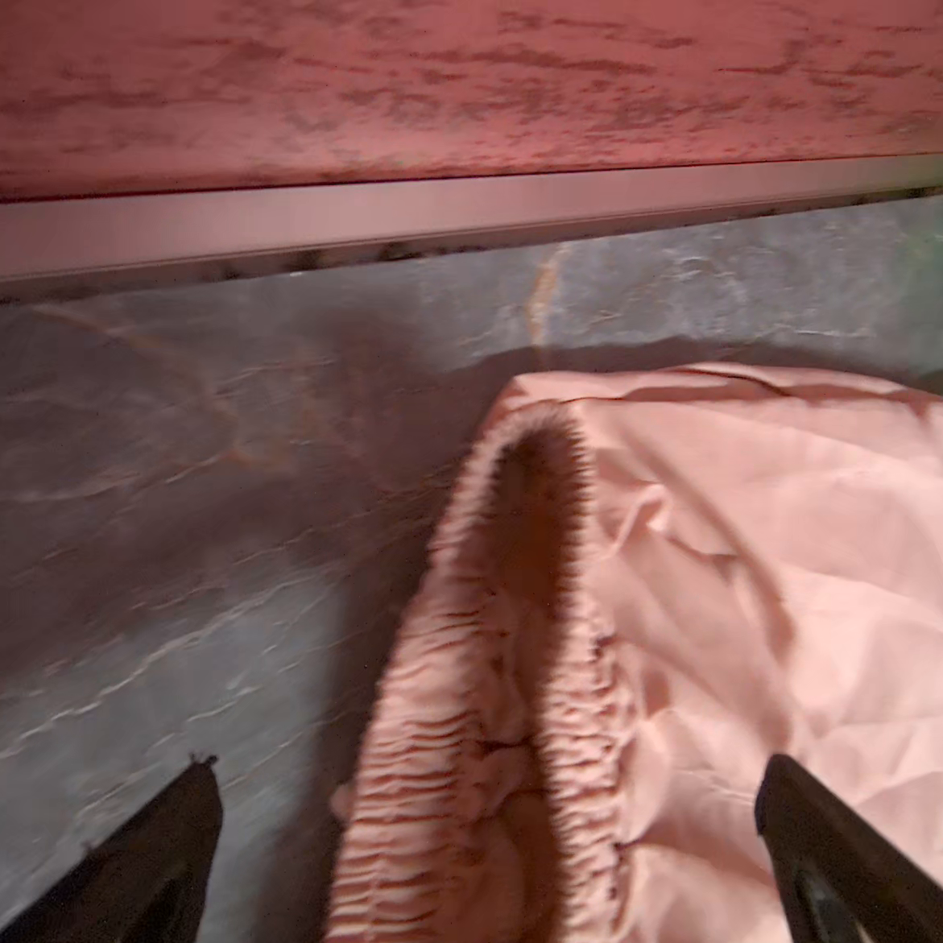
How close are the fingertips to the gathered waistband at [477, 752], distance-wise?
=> 4.8 cm
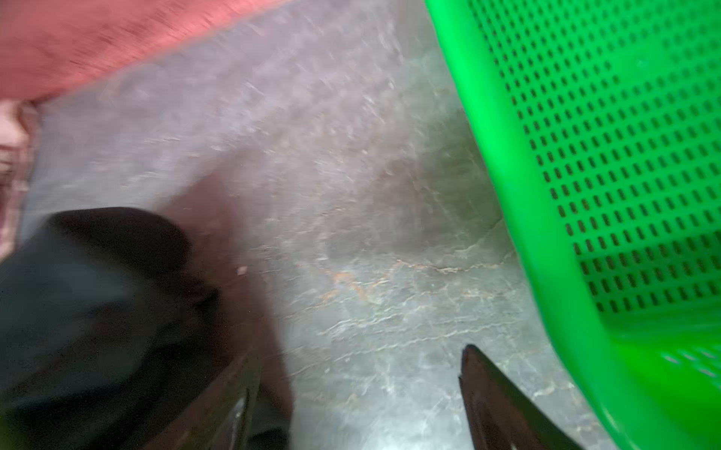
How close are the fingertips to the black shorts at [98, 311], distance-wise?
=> 13.8 cm
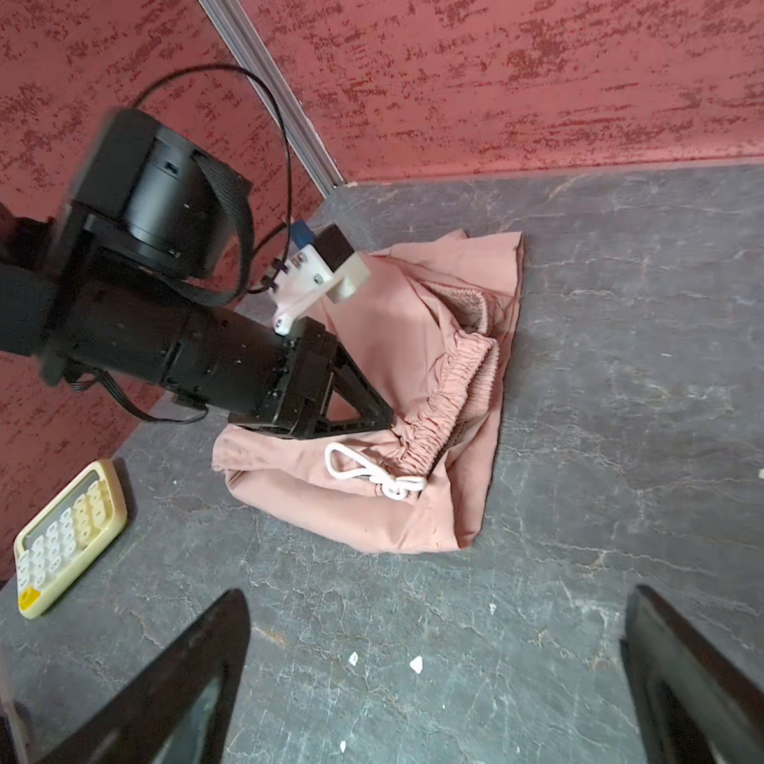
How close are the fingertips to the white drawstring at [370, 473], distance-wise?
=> 23.5 cm
